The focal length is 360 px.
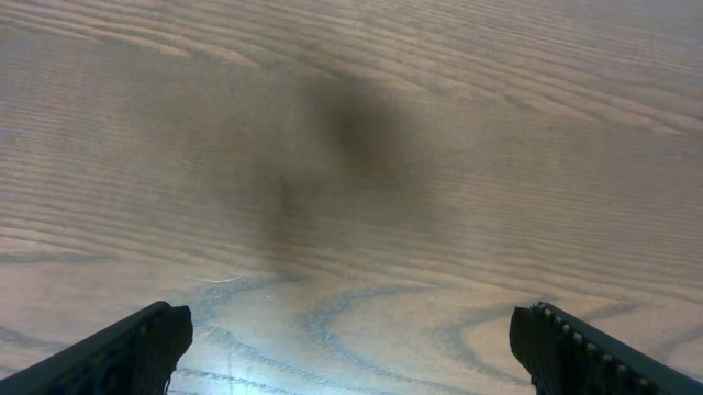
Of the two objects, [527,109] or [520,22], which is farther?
[520,22]

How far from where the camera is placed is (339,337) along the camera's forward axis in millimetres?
279

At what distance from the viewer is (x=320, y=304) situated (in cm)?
28.3

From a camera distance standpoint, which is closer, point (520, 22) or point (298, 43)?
point (298, 43)

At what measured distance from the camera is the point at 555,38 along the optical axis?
1.257ft

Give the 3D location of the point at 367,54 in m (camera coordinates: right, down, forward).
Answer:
(0.012, -0.140, 0.345)

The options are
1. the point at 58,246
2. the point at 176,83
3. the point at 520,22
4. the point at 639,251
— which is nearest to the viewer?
the point at 58,246

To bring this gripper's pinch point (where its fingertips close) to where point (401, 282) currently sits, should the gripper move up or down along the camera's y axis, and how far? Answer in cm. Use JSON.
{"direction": "down", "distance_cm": 3.6}

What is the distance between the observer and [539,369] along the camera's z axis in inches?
3.31

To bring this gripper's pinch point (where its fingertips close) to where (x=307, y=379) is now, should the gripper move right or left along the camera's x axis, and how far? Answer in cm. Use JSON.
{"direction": "left", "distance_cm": 3.5}

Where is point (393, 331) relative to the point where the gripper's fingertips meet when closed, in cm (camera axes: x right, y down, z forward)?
(3.2, 7.4, 19.1)

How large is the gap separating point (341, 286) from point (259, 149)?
0.135 metres

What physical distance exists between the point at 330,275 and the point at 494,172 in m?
0.180

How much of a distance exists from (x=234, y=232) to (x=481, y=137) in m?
0.240

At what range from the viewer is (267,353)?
0.883ft

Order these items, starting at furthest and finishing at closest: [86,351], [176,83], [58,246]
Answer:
[176,83], [58,246], [86,351]

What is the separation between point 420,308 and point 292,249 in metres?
0.115

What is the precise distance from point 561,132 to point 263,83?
0.295m

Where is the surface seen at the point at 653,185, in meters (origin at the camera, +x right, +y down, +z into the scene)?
(0.300, -0.013, 0.355)

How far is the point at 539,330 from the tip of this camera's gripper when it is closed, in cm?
4.6

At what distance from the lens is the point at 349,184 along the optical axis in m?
0.311

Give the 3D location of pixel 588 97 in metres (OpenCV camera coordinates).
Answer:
(0.245, -0.107, 0.371)

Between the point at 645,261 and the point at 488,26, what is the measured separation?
0.914 feet

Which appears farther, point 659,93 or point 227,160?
point 659,93

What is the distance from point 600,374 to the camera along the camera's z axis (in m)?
0.065

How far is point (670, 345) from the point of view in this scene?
31.6cm

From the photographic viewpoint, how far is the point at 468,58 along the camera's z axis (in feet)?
1.183
